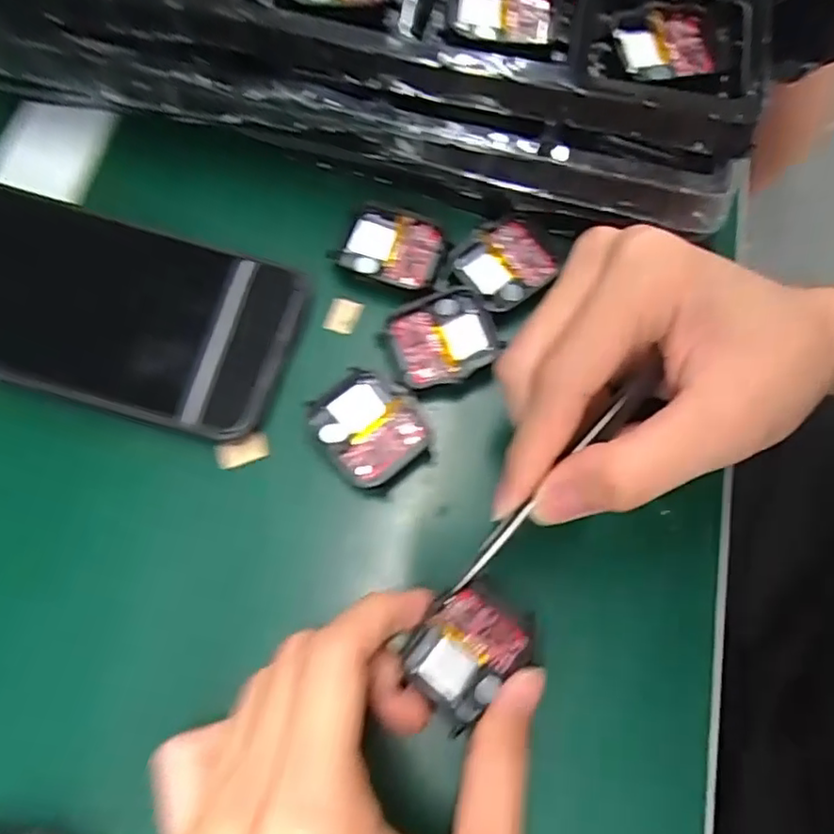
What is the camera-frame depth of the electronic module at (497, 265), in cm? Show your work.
Edges: (473, 291), (542, 233)
True size across the line of sight ~ 3.9 cm
Apparent size = sqrt((542 - 473)**2 + (291 - 233)**2) = 90 px
Focal length ~ 630 px
Depth = focal length * true size / apparent size = 630 * 3.9 / 90 = 27.3 cm
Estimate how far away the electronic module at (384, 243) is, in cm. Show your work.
Edges: (348, 230), (441, 262)
True size across the line of sight ~ 4.2 cm
Apparent size = sqrt((441 - 348)**2 + (262 - 230)**2) = 98 px
Depth = focal length * true size / apparent size = 630 * 4.2 / 98 = 27.0 cm
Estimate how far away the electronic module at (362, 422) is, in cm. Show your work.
Edges: (334, 385), (404, 470)
True size across the line of sight ~ 4.3 cm
Apparent size = sqrt((404 - 334)**2 + (470 - 385)**2) = 110 px
Depth = focal length * true size / apparent size = 630 * 4.3 / 110 = 24.6 cm
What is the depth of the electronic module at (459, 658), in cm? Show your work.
Edges: (431, 705), (524, 613)
True size across the line of sight ~ 4.7 cm
Apparent size = sqrt((524 - 431)**2 + (705 - 613)**2) = 131 px
Depth = focal length * true size / apparent size = 630 * 4.7 / 131 = 22.6 cm
